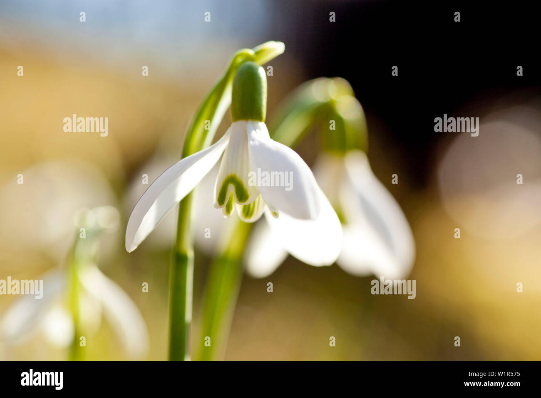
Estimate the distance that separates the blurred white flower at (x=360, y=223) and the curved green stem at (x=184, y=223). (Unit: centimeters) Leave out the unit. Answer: 4
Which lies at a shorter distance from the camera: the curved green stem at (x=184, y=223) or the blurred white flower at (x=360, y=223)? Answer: curved green stem
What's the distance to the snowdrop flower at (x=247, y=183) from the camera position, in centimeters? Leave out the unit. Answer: 8
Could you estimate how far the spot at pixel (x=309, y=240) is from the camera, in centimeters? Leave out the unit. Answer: 8
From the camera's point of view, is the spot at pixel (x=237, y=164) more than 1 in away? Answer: Yes
